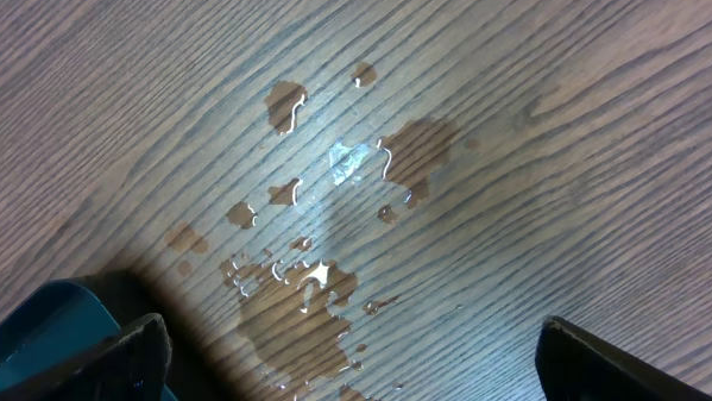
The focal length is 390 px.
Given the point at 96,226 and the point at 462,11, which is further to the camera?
the point at 96,226

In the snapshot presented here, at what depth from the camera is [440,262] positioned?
226 mm

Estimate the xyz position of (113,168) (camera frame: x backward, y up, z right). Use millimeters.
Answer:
(-237, 20, -151)

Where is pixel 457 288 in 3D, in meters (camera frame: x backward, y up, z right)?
(-0.227, -0.051, 0.059)

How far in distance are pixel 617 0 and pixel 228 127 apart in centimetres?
22.5

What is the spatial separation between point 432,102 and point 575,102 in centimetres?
7.8

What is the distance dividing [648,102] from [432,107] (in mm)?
115

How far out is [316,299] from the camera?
0.23 m

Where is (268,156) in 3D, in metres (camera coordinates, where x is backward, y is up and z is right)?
(-0.228, 0.026, -0.052)

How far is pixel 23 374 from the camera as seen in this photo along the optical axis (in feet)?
0.84

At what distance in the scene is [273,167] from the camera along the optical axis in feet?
0.75

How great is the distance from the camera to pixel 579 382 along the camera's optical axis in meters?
0.08

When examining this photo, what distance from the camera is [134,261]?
0.24 meters

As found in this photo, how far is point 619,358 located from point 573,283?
16.9 cm

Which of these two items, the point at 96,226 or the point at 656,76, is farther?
the point at 96,226

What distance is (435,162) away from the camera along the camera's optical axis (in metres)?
0.22

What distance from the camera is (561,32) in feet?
0.68

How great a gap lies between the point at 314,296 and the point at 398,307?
0.168 feet

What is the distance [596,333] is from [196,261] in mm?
241

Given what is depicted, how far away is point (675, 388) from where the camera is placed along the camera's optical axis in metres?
0.06
